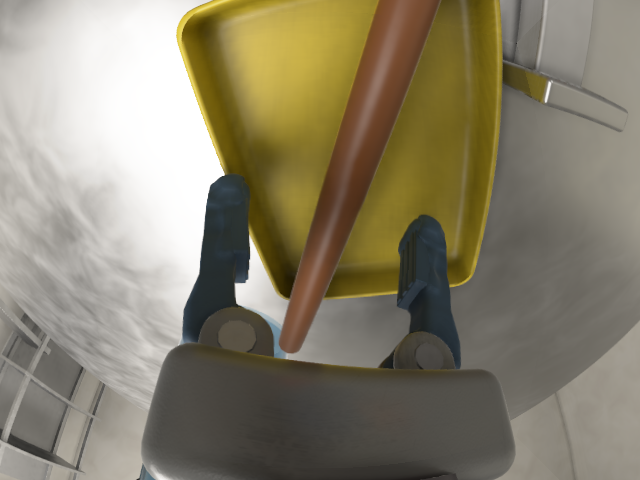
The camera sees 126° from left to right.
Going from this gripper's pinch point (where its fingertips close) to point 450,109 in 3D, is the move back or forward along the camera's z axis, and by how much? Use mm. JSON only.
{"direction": "back", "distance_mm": 18}

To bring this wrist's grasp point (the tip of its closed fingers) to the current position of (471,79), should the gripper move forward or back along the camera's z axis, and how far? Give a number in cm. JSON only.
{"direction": "back", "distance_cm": 2.9}

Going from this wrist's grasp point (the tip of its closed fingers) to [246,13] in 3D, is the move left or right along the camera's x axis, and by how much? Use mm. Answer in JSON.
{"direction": "left", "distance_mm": 32}

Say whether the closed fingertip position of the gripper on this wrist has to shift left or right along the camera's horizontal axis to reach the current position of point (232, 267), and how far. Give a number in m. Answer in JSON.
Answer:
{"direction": "left", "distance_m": 0.030}

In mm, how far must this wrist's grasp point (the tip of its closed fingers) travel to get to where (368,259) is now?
52

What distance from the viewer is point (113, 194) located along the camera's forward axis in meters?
0.14

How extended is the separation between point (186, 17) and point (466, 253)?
16.6 centimetres

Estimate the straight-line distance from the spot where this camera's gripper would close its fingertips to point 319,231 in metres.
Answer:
0.02

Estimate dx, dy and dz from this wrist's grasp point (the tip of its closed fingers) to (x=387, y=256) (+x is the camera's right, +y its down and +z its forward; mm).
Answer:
(34, 20, 39)

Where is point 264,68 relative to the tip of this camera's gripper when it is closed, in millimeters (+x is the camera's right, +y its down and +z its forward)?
(-26, -56, -24)

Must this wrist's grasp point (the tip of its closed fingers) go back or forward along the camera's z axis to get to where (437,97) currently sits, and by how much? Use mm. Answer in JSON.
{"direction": "back", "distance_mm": 21}

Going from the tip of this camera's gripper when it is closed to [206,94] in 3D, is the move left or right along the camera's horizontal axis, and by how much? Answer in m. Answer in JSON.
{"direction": "left", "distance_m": 0.046}

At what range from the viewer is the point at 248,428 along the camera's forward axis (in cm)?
3.7

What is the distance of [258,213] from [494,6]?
13.2 cm

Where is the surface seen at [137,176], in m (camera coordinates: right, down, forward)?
(-0.101, -0.035, 0.137)

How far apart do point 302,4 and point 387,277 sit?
0.459ft

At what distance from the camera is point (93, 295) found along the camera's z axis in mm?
225

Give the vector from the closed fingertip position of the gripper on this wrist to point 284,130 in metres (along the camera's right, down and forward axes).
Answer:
(-0.019, -0.036, -0.006)

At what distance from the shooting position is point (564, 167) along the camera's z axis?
115mm

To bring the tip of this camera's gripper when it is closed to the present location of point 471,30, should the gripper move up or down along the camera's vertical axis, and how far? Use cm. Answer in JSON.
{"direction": "up", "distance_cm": 6.9}
